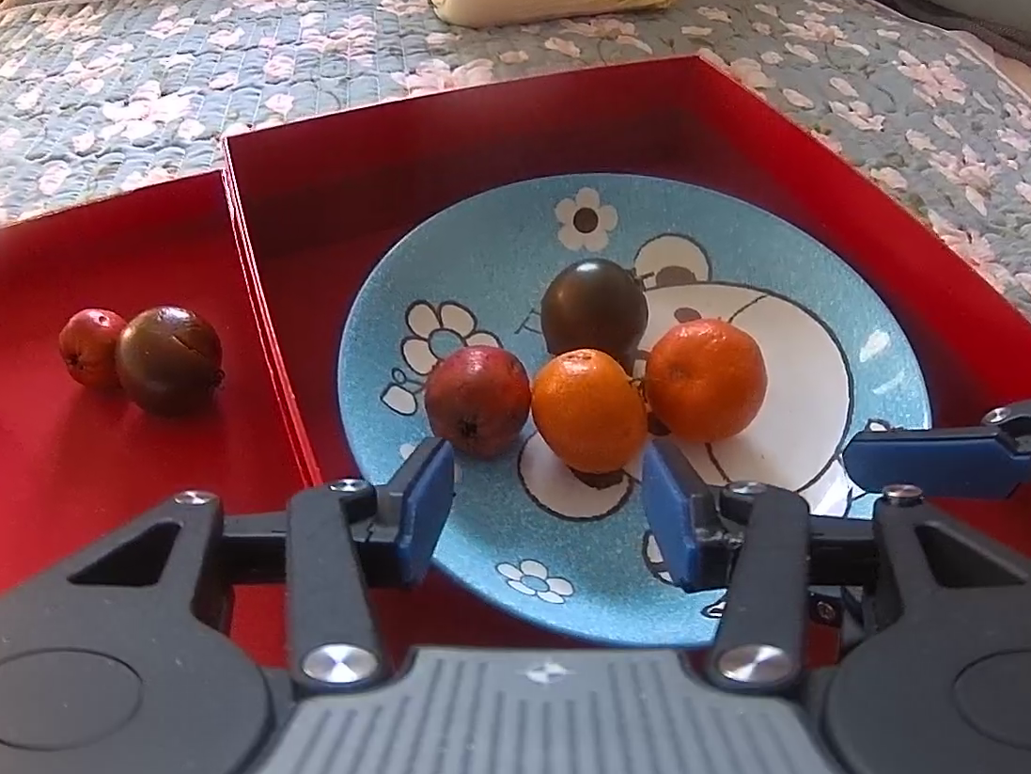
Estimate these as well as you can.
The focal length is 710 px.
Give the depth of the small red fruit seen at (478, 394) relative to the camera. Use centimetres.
21.2 cm.

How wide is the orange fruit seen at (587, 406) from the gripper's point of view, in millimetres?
32 mm

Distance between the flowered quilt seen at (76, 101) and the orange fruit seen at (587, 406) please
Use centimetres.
approx 42.0 cm

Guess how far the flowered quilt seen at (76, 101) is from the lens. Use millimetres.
About 392 mm from the camera.

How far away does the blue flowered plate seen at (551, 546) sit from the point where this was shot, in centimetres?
Looks like 20.2 cm.

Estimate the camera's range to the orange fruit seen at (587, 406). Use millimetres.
Roughly 205 mm from the viewpoint.

